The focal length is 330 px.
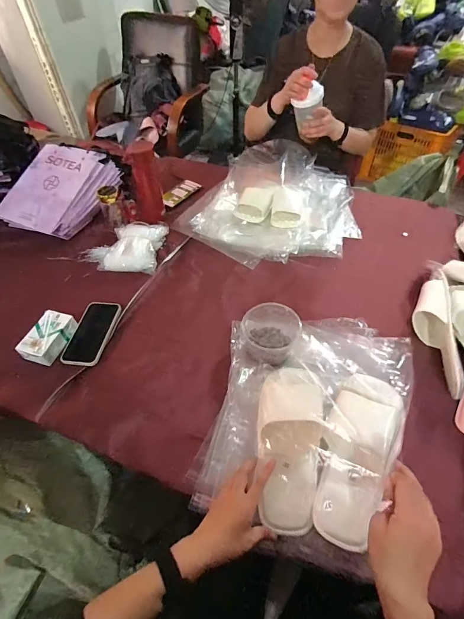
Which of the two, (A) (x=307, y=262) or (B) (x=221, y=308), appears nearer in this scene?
(B) (x=221, y=308)

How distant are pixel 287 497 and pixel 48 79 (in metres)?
2.045

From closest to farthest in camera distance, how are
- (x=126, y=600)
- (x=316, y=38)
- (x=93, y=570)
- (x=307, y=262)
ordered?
(x=126, y=600) < (x=93, y=570) < (x=307, y=262) < (x=316, y=38)

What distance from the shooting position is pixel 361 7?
170.3 cm

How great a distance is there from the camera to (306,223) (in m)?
0.899

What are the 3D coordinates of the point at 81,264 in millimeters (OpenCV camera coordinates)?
(-384, -116, 844)

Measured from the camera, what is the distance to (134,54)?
5.484ft

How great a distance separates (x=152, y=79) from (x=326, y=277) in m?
1.386

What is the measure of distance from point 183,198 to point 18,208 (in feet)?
1.491

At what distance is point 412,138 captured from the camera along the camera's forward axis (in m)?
1.795

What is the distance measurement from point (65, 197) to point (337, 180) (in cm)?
80.4

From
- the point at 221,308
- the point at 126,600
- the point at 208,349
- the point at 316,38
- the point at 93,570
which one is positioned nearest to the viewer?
the point at 126,600

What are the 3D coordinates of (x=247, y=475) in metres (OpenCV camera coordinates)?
(0.024, 0.257, 0.511)

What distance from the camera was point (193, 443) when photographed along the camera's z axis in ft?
1.882

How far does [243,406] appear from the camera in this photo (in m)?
0.603

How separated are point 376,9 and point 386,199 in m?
1.426

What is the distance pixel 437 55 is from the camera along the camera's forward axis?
168.0 centimetres

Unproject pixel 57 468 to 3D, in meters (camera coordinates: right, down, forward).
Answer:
(-0.329, 0.301, 0.624)

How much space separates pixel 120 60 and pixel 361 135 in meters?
1.509

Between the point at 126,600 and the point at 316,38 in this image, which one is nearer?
the point at 126,600

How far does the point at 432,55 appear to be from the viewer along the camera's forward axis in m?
1.667

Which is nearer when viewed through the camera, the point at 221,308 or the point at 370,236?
the point at 221,308

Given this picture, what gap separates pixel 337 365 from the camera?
65.1 centimetres
